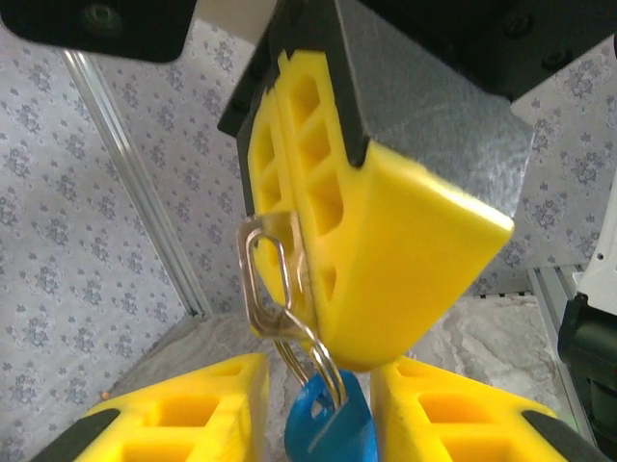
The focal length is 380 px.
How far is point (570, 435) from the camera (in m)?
0.056
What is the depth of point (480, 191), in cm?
6.9
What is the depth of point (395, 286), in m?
0.066
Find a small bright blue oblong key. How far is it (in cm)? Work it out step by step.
Pixel: (339, 435)
Edge pixels: (288, 416), (370, 416)
Size in the image = 370 - 288 = 82 px
True size ≈ 1.9 cm
Distance from the camera = focal length · true size / size in the image = 380 · 1.9 / 82 = 8.8 cm
